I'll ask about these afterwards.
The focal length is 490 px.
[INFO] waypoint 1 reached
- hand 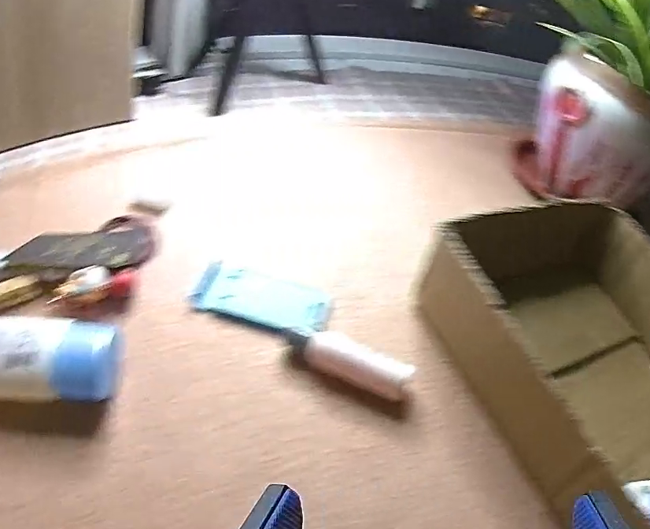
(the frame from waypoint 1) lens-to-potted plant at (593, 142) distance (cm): 35
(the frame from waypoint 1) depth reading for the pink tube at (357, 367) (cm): 25
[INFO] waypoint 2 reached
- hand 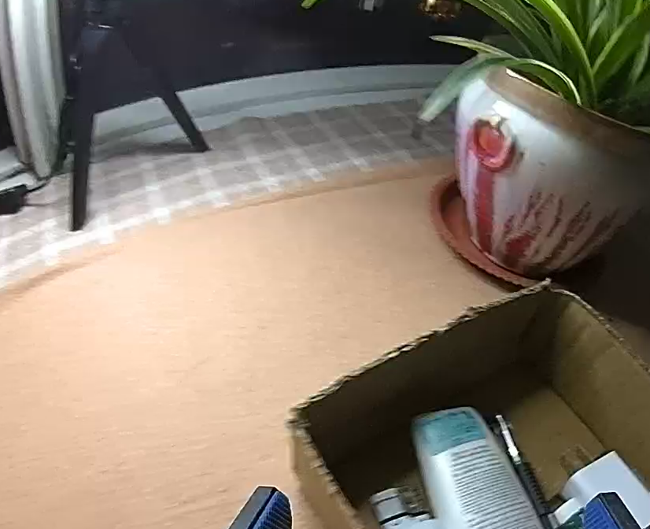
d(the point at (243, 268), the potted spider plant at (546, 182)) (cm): 20
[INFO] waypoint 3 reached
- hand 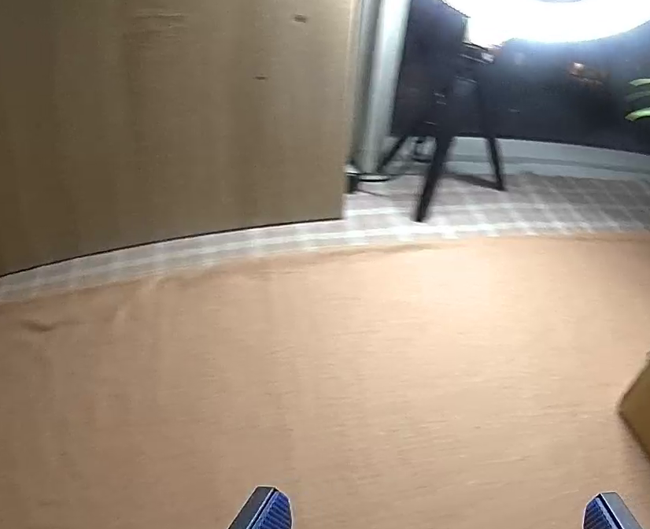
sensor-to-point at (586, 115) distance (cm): 63
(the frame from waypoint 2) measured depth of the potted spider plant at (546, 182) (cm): 26
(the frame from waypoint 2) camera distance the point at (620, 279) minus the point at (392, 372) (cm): 14
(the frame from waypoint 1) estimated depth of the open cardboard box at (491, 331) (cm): 23
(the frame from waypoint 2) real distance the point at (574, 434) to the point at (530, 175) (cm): 16
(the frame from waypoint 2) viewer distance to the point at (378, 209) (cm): 39
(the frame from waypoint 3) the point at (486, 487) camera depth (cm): 27
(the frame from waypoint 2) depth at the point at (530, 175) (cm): 26
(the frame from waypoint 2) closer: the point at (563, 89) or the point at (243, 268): point at (563, 89)
